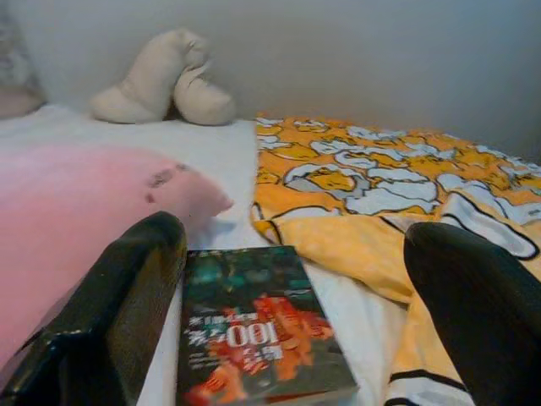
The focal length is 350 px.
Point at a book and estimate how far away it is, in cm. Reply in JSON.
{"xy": [258, 339], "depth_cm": 30.9}
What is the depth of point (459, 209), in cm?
42.2
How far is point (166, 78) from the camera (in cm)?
115.4
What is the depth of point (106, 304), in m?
0.06
